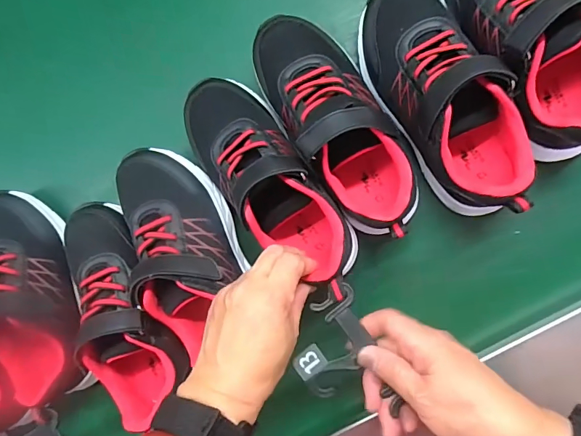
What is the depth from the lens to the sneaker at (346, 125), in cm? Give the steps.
Edge pixels: (265, 21), (404, 234)
True span parallel to the image plane ≈ 22.1 cm
Apparent span = √((404 - 265)² + (234 - 21)²) = 254 px
Focal length ≈ 410 px
Depth = focal length · true span / apparent span = 410 · 22.1 / 254 = 35.7 cm
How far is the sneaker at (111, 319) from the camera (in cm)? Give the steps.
Edge pixels: (69, 218), (156, 409)
True span parallel to the image plane ≈ 19.0 cm
Apparent span = √((156 - 69)² + (409 - 218)²) = 210 px
Depth = focal length · true span / apparent span = 410 · 19.0 / 210 = 37.1 cm
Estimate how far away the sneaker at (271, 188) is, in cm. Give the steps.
Edge pixels: (195, 85), (343, 296)
True span parallel to the image plane ≈ 22.1 cm
Apparent span = √((343 - 195)² + (296 - 85)²) = 258 px
Depth = focal length · true span / apparent span = 410 · 22.1 / 258 = 35.1 cm
